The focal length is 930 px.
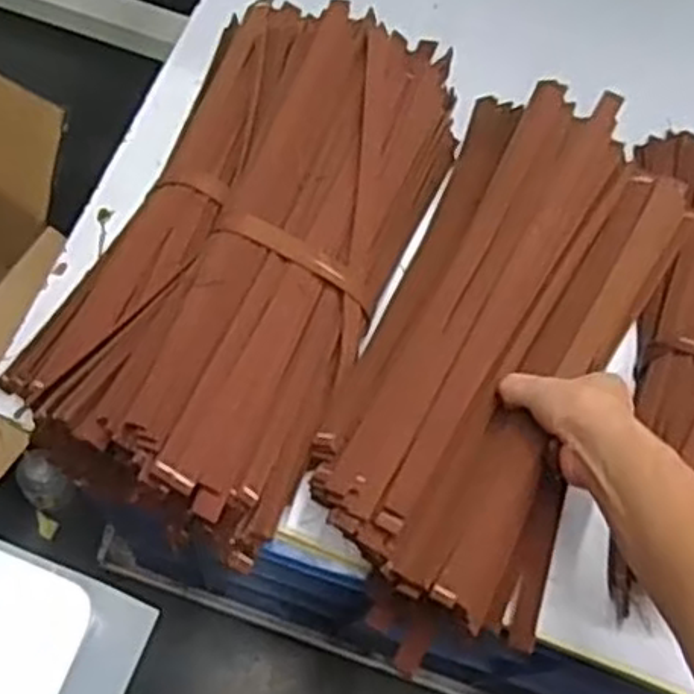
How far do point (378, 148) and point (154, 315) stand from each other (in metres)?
0.20

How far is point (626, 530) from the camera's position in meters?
0.50

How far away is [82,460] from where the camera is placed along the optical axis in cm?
62.6

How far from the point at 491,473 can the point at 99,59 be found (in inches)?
41.27

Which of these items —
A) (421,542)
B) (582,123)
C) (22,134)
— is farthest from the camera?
(22,134)

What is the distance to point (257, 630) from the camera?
43.37 inches

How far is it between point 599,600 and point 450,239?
27.0 centimetres

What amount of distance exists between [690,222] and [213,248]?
0.37m

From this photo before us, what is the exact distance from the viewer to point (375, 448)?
592mm

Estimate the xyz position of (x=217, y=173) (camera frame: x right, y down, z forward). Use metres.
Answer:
(-0.092, -0.124, 0.655)

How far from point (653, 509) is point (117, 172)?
47.4cm

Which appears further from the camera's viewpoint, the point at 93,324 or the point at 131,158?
the point at 131,158

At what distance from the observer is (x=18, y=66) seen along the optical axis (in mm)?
1429

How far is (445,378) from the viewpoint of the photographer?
615mm

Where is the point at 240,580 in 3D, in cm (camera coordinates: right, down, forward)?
(-12.0, 26.3, 103.5)

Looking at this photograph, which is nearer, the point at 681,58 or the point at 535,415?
the point at 535,415

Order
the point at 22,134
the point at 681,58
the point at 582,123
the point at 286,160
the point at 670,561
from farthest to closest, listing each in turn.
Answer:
the point at 22,134 → the point at 681,58 → the point at 582,123 → the point at 286,160 → the point at 670,561

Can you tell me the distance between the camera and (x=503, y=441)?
610 millimetres

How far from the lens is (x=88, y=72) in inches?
55.09

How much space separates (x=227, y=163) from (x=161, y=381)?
18.1 centimetres

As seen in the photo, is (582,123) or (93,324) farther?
(582,123)

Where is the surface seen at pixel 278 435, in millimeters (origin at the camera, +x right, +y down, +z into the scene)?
(-44, 56, 591)

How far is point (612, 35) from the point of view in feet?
2.77
